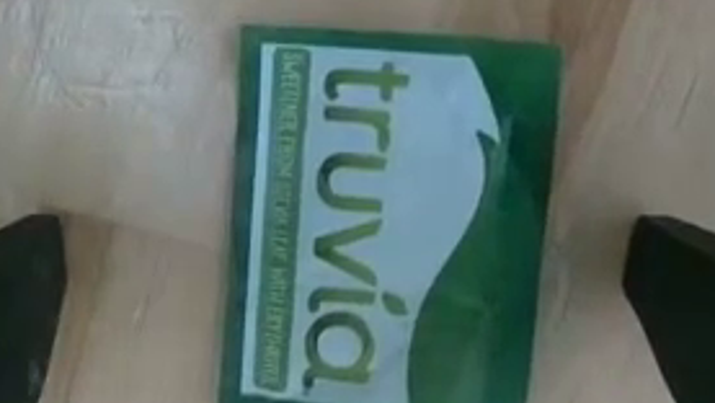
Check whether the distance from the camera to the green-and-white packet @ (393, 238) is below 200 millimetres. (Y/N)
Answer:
Y
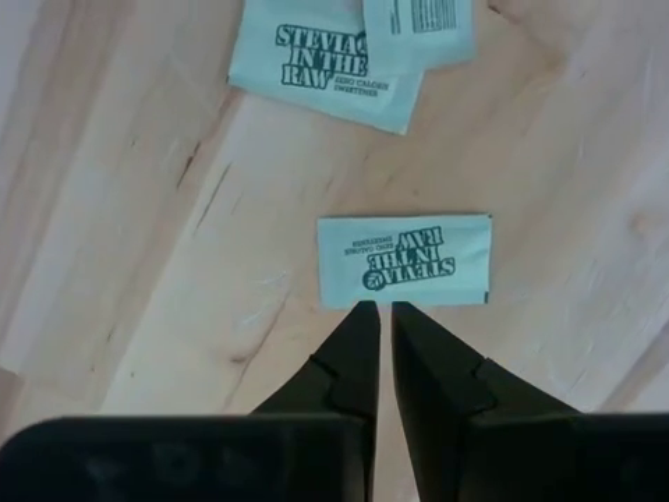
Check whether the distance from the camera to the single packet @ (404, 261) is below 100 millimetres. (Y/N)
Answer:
N
